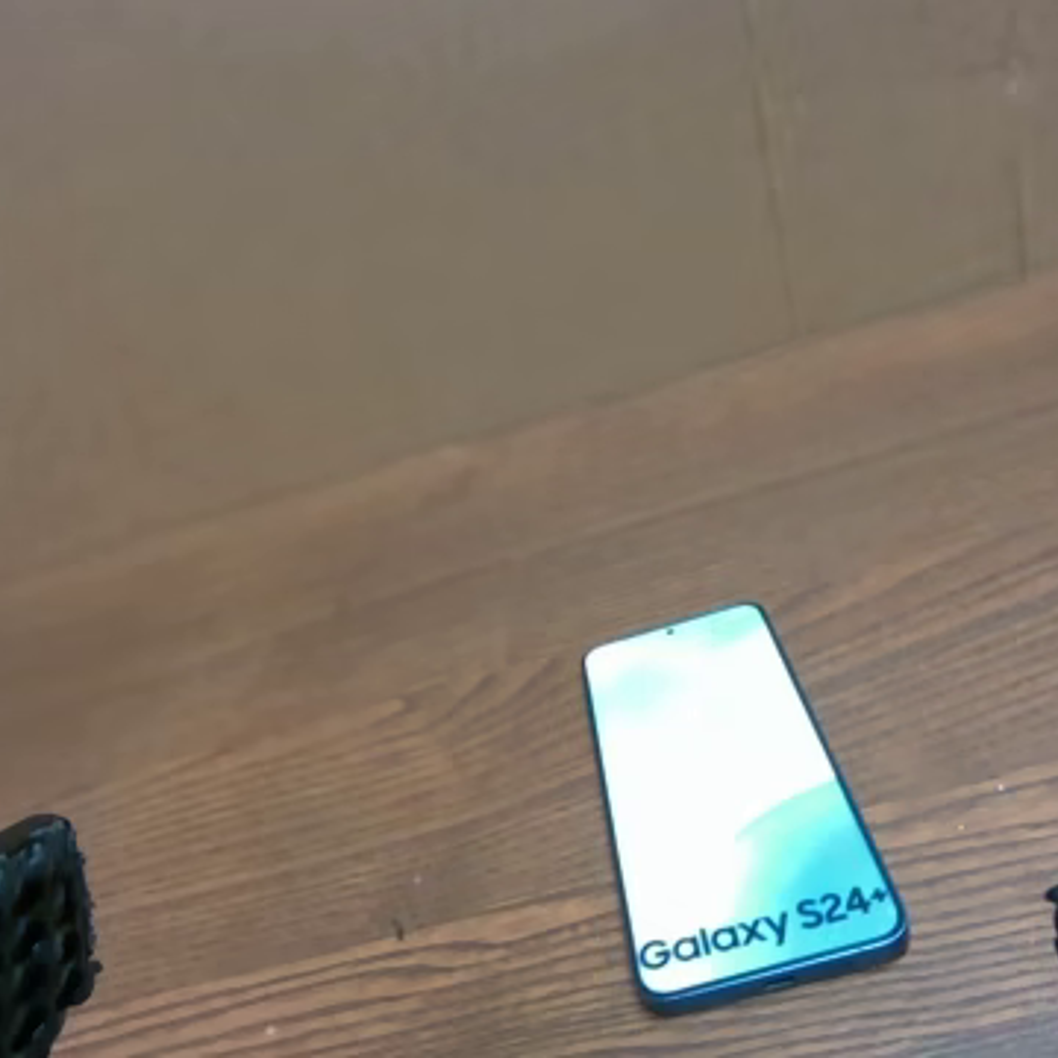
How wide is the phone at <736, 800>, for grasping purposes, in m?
About 0.074 m, judging by the image.
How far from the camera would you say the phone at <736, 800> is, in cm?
Around 30.0 cm.
